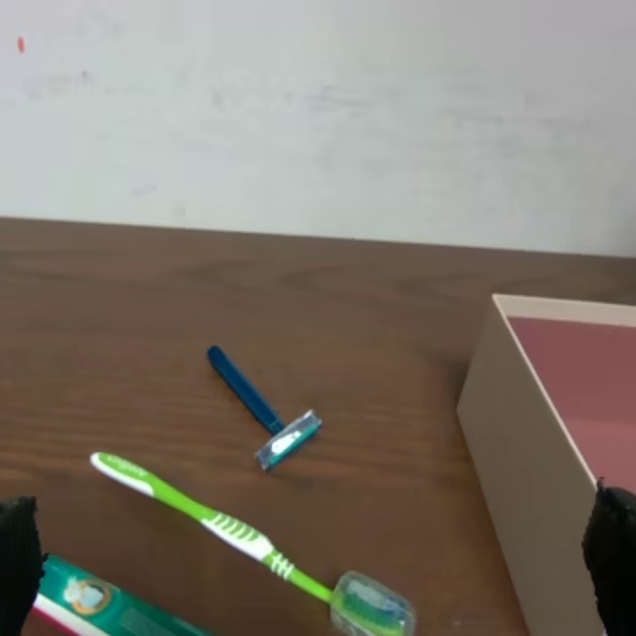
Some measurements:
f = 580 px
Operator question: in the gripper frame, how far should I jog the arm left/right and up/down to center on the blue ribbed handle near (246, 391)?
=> 37 millimeters left / 134 millimeters down
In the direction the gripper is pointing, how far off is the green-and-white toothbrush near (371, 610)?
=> about 91 millimeters
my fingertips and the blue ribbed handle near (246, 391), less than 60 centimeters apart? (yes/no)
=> yes
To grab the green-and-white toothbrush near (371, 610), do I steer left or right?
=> right
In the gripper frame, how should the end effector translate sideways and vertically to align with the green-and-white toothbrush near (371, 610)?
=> 29 millimeters right / 143 millimeters down
